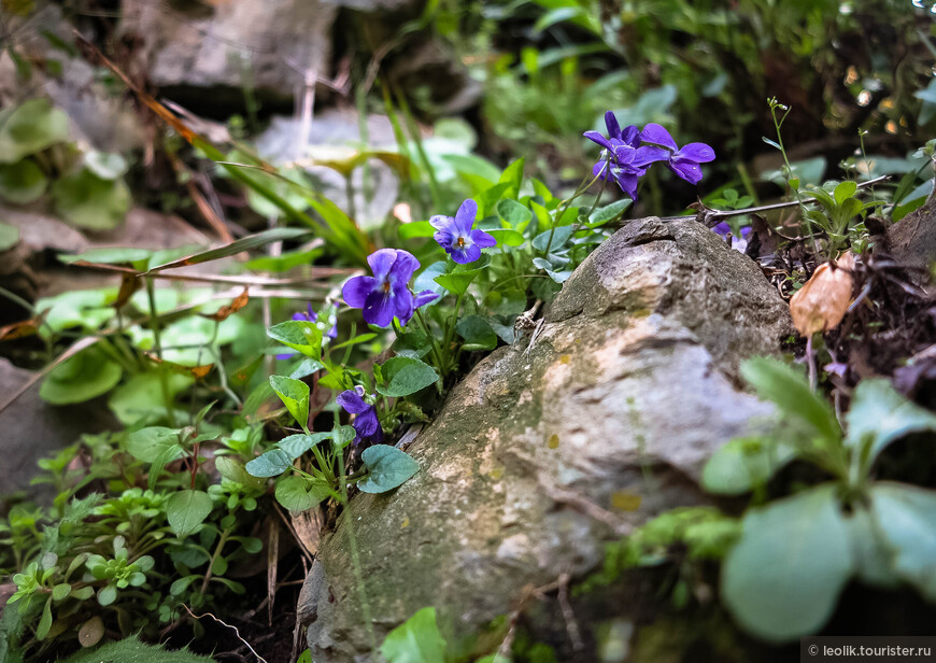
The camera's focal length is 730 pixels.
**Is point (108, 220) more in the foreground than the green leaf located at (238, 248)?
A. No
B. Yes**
A. No

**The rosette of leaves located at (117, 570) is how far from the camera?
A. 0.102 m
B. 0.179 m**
B. 0.179 m

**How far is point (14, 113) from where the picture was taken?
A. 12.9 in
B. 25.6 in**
A. 12.9 in

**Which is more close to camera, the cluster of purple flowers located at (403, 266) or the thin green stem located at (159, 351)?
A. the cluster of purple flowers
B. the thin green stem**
A. the cluster of purple flowers

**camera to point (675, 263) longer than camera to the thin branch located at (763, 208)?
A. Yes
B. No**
B. No

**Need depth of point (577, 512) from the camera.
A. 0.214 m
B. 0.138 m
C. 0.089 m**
B. 0.138 m

